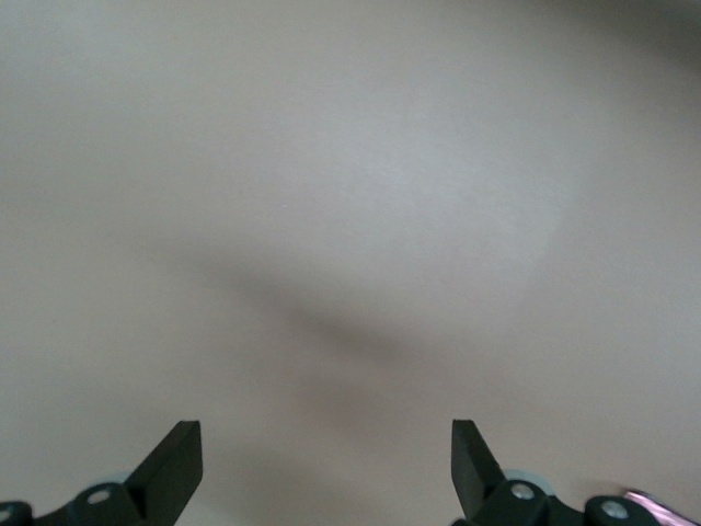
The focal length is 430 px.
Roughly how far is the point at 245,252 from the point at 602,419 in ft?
1.398

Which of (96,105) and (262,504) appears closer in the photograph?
(96,105)

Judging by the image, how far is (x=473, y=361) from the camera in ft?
1.496

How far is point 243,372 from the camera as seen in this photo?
1.542 ft

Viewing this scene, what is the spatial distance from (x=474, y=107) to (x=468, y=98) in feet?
0.039

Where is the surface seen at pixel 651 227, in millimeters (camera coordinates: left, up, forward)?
(-306, 42, 433)

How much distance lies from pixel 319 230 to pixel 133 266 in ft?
0.691

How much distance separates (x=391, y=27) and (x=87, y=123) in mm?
337

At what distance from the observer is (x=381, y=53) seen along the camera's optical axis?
1.409 ft

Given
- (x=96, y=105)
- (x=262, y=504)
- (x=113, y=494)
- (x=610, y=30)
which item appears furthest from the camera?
(x=262, y=504)

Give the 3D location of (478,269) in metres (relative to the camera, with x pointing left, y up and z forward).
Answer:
(-0.131, -0.001, 0.447)

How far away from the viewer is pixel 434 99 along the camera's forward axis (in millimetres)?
431

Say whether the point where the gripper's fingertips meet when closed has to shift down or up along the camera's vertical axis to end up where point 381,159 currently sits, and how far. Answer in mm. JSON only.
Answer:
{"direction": "up", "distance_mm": 175}

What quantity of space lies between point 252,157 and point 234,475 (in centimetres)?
35.6

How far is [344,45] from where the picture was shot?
430mm

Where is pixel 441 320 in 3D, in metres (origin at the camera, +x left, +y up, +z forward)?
(-0.094, -0.056, 0.454)

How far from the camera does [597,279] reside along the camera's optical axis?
17.38 inches

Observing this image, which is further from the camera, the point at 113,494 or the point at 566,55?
the point at 566,55

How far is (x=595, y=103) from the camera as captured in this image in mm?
424

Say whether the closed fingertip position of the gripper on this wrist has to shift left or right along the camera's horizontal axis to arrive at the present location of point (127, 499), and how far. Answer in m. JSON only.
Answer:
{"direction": "left", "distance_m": 0.045}

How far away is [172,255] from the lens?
0.462 metres

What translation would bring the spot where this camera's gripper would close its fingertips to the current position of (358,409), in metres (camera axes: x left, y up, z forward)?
(-0.016, -0.094, 0.303)

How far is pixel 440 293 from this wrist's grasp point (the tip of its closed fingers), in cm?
30.7

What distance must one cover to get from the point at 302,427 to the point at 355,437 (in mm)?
60

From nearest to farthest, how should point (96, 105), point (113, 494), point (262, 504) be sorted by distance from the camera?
1. point (113, 494)
2. point (96, 105)
3. point (262, 504)

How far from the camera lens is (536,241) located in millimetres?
441

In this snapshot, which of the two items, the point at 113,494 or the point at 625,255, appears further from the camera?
the point at 625,255
